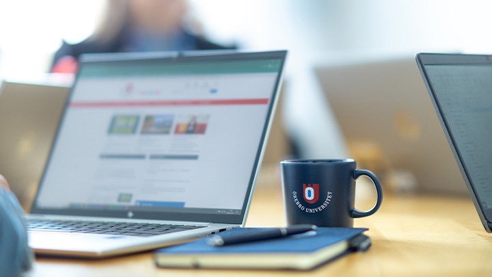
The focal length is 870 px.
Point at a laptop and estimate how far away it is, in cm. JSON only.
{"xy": [155, 151], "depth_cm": 114.6}
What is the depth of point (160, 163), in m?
1.134
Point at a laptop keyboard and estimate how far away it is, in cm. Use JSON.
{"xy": [108, 228], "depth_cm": 103.3}
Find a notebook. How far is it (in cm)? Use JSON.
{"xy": [263, 250], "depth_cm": 81.9}
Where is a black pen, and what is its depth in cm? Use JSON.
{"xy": [260, 235], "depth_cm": 86.6}
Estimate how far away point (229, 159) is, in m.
1.087
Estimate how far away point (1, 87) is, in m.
1.301
